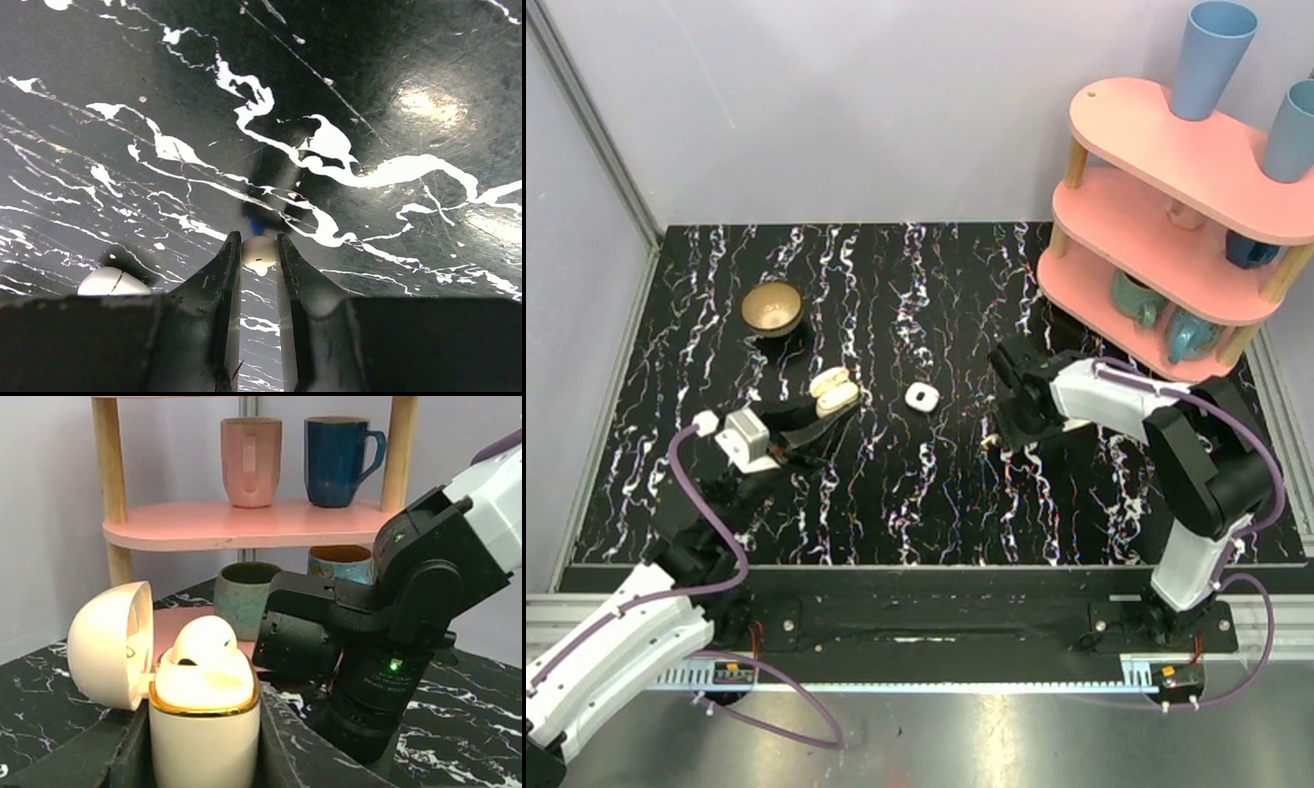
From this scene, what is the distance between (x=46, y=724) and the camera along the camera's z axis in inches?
23.64

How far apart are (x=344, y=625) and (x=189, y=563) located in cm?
66.6

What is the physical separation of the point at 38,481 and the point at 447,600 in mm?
573

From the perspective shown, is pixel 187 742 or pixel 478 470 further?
pixel 478 470

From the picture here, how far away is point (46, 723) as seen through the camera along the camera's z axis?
1.979 ft

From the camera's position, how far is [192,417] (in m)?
0.897

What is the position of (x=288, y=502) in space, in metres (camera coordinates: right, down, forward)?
(0.037, -0.127, 0.792)

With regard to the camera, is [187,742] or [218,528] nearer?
[187,742]

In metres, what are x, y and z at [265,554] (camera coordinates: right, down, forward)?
(0.007, -0.067, 1.015)

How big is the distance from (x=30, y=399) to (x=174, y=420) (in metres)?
0.251

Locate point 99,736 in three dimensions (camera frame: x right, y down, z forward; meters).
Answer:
(-0.030, 0.027, 0.097)

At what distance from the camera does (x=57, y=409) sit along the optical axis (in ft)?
2.306

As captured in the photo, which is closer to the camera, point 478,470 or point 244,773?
point 244,773

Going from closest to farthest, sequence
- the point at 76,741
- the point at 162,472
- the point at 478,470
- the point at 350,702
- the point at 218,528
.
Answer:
1. the point at 76,741
2. the point at 478,470
3. the point at 350,702
4. the point at 218,528
5. the point at 162,472

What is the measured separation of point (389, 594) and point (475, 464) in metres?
0.106

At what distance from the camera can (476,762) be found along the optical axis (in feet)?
1.882

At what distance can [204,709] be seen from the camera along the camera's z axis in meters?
0.098

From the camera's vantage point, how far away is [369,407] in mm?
844

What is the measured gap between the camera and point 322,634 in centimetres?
36.8

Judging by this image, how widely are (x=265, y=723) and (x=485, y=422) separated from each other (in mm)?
754

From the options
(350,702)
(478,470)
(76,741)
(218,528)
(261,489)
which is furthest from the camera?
(261,489)

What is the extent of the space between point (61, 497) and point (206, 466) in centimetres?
29.1

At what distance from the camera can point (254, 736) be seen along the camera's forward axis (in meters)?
0.105
